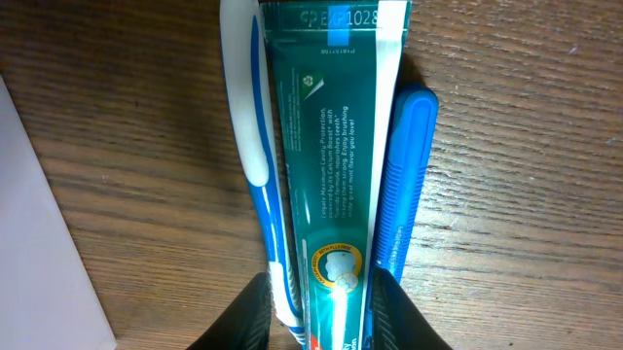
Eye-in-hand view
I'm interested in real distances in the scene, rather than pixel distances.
From the spot at pixel (355, 167) to the spot at pixel (565, 81) it is 6.1 cm.
In this image, the depth of the spot at pixel (573, 312) is roughly 13.7 cm.
The real-world distance between the spot at pixel (183, 185) and the spot at pixel (573, 312) is approximately 17.1 cm.
The spot at pixel (549, 233) has a depth from the camera of 11.3 cm.
